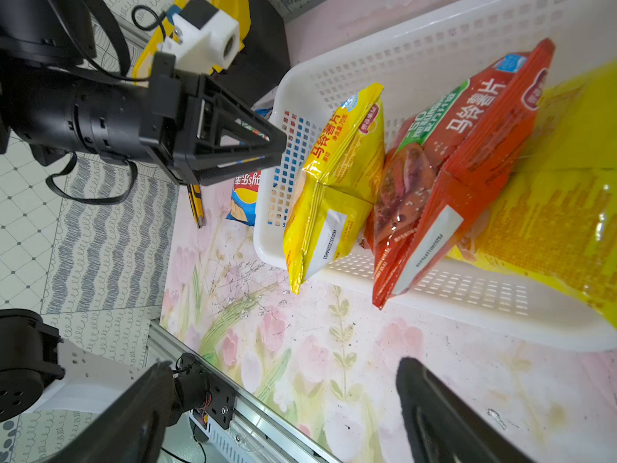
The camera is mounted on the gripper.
The separation between the fingertips and the yellow bag near (336, 190) measures five inches.
The approach-axis offset between the TCP and the white basket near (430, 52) is ten inches.
In the wrist camera view, aligning the jaws with the white basket takes a move of six inches right and five inches up.
